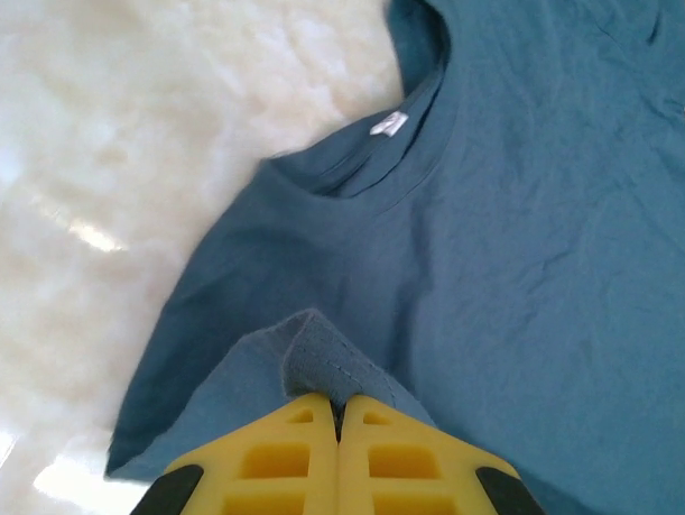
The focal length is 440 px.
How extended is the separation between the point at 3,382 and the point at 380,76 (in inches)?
9.99

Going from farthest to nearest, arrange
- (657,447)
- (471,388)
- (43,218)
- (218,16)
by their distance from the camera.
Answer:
(657,447), (471,388), (218,16), (43,218)

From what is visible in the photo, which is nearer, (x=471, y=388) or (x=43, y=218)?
(x=43, y=218)

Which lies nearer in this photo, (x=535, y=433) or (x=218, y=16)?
(x=218, y=16)

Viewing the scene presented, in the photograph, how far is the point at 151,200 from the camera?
8.58 inches

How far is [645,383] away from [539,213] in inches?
7.21

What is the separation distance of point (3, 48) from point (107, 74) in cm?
4.1

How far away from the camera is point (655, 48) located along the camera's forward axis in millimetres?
372

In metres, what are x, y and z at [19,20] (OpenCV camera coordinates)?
(-0.146, -0.107, 0.196)

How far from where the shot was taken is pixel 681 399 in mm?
390

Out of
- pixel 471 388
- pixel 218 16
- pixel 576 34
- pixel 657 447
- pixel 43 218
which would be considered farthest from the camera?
pixel 657 447

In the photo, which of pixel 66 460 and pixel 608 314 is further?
pixel 608 314

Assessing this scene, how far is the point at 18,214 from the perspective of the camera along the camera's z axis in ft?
0.640

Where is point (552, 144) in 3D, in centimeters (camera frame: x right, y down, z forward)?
(15.6, -8.4, 32.9)

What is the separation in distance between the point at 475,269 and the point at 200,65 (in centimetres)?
20.9

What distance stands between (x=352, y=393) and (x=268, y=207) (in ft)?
0.526

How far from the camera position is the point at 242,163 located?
0.236 metres

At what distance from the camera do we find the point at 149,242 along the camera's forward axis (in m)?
0.217

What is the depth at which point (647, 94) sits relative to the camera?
0.373 m

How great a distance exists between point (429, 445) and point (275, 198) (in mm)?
184

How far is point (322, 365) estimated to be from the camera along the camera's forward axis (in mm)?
94

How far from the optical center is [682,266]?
0.392m

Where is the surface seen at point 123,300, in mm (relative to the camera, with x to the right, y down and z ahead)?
(-106, 21, 212)
